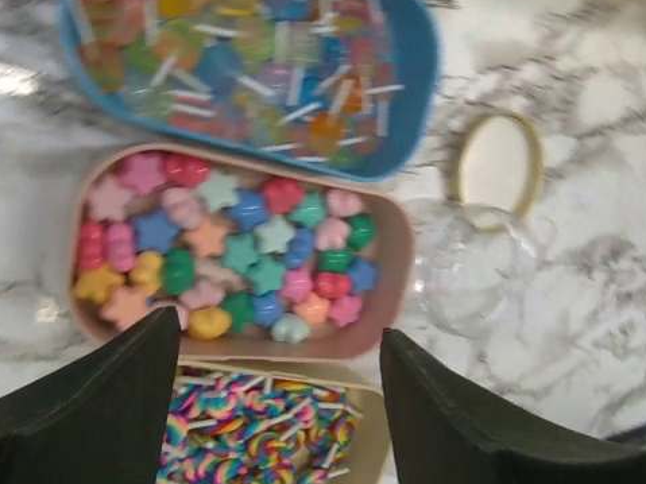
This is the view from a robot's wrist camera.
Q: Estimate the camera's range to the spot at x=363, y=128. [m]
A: ~0.312 m
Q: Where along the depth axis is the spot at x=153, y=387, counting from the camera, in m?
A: ~0.120 m
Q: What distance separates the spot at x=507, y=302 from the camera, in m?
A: ~0.428 m
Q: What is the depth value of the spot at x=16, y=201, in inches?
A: ~9.6 in
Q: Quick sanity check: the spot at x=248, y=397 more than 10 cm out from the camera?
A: yes
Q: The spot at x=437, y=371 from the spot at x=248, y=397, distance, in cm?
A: ~21.2 cm
